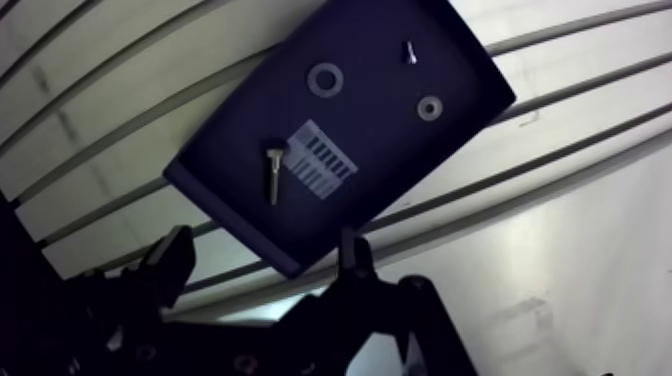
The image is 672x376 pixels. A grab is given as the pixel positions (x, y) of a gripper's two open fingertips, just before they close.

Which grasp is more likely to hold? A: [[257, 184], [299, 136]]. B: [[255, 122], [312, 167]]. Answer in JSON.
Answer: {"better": "B", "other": "slips"}

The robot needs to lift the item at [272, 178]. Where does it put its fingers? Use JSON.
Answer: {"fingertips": [[250, 169], [295, 177]]}

